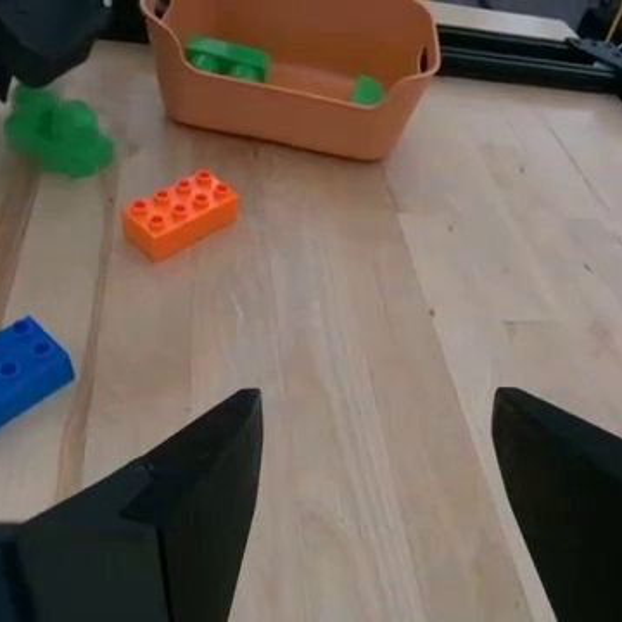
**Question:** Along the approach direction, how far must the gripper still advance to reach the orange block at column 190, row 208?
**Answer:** Looking down the gripper's axis, the fingertips are behind the orange block at column 190, row 208 by 23.6cm.

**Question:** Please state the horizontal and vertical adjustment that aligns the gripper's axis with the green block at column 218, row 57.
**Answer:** The sideways and vertical offset from the gripper's axis to the green block at column 218, row 57 is 9.3cm left and 9.0cm up.

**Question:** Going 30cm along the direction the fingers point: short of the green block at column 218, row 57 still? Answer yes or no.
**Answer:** Yes

